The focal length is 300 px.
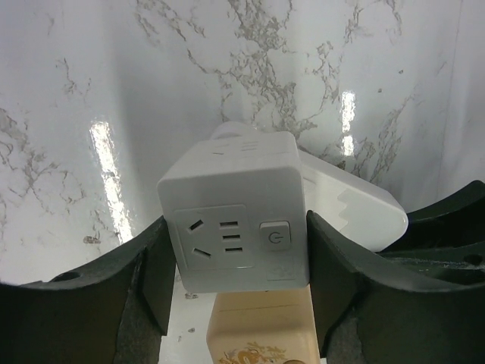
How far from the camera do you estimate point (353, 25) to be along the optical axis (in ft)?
0.678

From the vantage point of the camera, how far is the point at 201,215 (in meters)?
0.121

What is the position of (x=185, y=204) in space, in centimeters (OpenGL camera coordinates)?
(-2.4, -0.8, -12.0)

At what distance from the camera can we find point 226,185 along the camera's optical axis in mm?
116

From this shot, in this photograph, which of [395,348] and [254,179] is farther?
[254,179]

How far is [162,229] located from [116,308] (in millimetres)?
47

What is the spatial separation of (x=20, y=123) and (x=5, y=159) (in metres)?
0.023

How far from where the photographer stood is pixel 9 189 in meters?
0.174

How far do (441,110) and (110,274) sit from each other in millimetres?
281

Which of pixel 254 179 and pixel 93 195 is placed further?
pixel 93 195

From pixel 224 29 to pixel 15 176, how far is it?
153 mm

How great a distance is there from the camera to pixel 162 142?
0.630 feet

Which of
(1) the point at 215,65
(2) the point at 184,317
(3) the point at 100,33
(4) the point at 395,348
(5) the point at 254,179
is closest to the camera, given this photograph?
(4) the point at 395,348

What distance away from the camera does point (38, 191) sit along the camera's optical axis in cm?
17.9

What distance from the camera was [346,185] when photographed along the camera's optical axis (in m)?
0.172

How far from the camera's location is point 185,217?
12.2 centimetres

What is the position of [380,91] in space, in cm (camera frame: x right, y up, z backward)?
(10.3, 7.1, -22.8)
